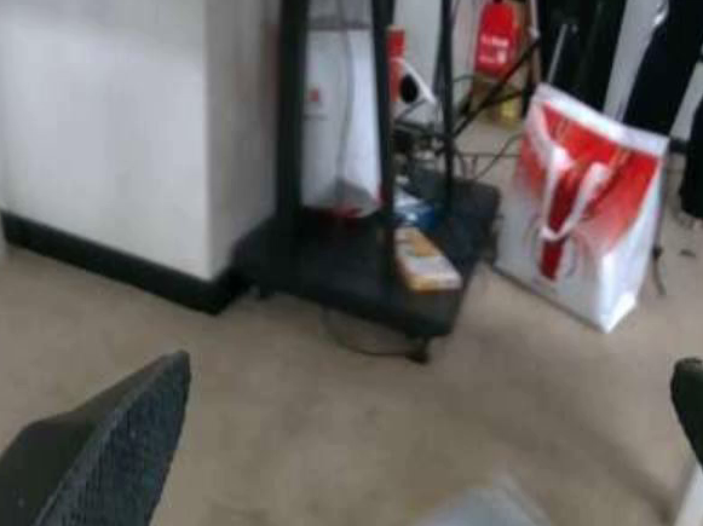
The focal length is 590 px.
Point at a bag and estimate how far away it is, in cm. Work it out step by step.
Position in the image: (580, 208)
Edge pixels: (509, 189), (655, 229)
Size in the image = √((655 - 509)² + (229 - 189)²) = 151 px
Physical size ≈ 30.4 cm
Depth = focal length × physical size / size in the image = 590 × 30.4 / 151 = 118.8 cm
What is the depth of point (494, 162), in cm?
197.1
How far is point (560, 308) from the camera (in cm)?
124.2
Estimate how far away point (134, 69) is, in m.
0.917
